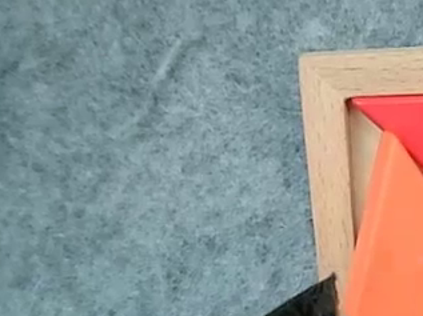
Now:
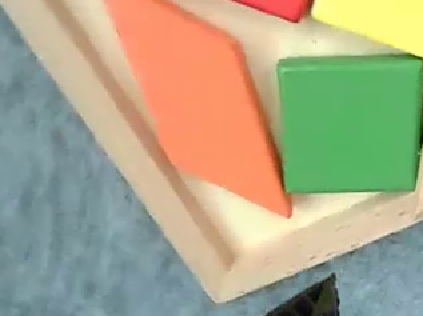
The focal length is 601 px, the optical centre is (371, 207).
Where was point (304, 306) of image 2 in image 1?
on the gripper
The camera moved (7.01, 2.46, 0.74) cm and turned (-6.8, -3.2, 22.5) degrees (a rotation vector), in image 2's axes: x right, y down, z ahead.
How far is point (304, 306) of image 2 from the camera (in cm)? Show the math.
Same point in image 1: it moves with the camera, so can't triangulate
Estimated depth ≈ 11.9 cm
